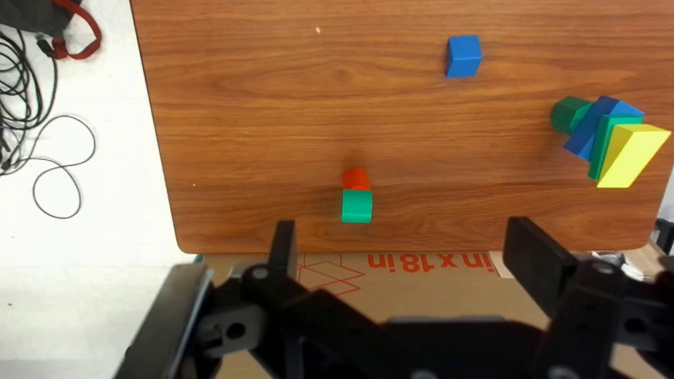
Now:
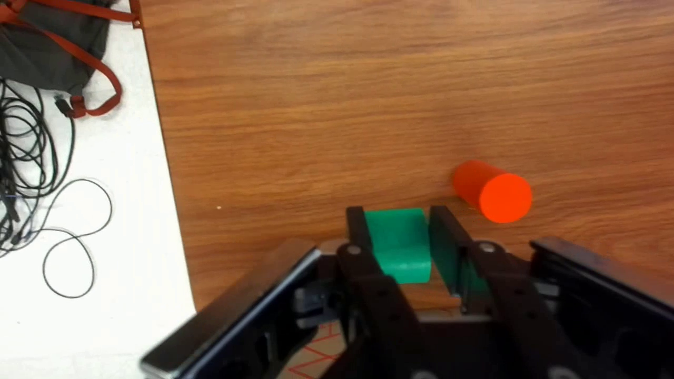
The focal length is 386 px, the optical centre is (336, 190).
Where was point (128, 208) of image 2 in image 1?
[110, 144]
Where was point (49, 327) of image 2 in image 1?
[41, 242]
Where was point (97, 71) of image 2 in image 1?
[76, 15]
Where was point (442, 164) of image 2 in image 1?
[337, 168]
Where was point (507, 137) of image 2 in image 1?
[377, 155]
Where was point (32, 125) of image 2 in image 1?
[15, 62]
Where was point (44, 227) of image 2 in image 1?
[32, 156]
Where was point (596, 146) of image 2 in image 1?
[429, 164]
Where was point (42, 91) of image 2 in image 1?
[23, 32]
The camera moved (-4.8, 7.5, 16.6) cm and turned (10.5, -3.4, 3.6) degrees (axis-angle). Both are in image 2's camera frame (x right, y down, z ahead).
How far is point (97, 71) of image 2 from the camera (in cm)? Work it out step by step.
In image 1: (76, 15)
Lens distortion: small
Without the rotation = (76, 15) rotated by (-10.5, 3.4, -3.6) degrees = (114, 113)
Disparity in y = 113 - 71 = 42 px
Pixels from centre = 113 - 190 = -77 px
Depth = (focal length * move down - pixels from centre * move ahead) / disparity = (386 * 7.5 - (-77) * 16.6) / 42 = (2895 - (-1278.2)) / 42 = 4173.2 / 42 = 99.4 cm
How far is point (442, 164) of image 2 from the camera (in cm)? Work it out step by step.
In image 1: (337, 168)
Lens distortion: small
Without the rotation = (337, 168) rotated by (-10.5, 3.4, -3.6) degrees = (361, 238)
Disparity in x = 361 - 442 = -81 px
Pixels from centre = 361 - 336 = 25 px
Depth = (focal length * move right - pixels from centre * move ahead) / disparity = (386 * (-4.8) - 25 * 16.6) / (-81) = (-1852.8 - 415) / (-81) = -2267.8 / (-81) = 28.0 cm
